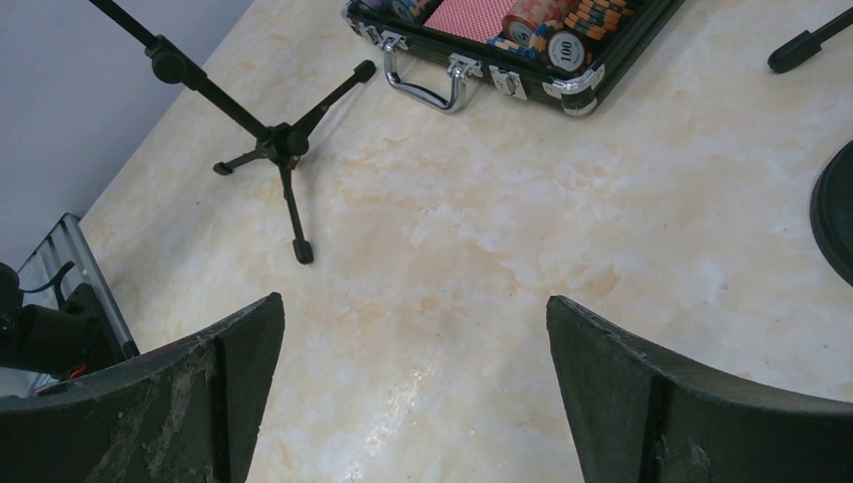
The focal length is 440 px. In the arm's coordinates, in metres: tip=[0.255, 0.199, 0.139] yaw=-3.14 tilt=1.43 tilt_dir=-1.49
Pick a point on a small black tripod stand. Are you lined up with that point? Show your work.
Small black tripod stand: pixel (283, 140)
Going straight down, the gripper lands at: (519, 383)
Gap right in the image: about -0.184 m
Gap up in the image: about 0.228 m
Image right, in the arm's axes = (cos(yaw), sin(yaw)) = (cos(-3.14), sin(-3.14)) = (-1.000, -0.002)
Image up, in the arm's axes = (-sin(yaw), cos(yaw)) = (0.002, -1.000)
Move = gap right * image right + gap up * image up = -0.184 * (-1.000, -0.002) + 0.228 * (0.002, -1.000) = (0.184, -0.228) m
Target = tip + move = (0.255, 0.199) + (0.184, -0.228) = (0.439, -0.029) m
Distance to move = sqrt(0.184^2 + (-0.228)^2) = 0.293 m
Lined up (within 0.02 m)? 0.293 >= 0.02, so no
